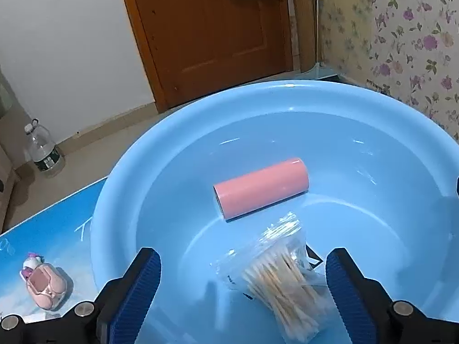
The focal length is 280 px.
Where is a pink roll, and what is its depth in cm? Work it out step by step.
Pixel: (261, 187)
Edge pixels: (218, 203), (308, 173)
Size in pixels = √((308 - 218)² + (203 - 173)²) = 95 px
True size ≈ 8.7 cm
Depth = focal length × true size / size in pixels = 280 × 8.7 / 95 = 25.6 cm
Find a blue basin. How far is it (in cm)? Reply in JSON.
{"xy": [403, 116], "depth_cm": 20.0}
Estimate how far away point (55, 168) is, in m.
1.28
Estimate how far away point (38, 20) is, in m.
0.93
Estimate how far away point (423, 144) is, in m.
0.18
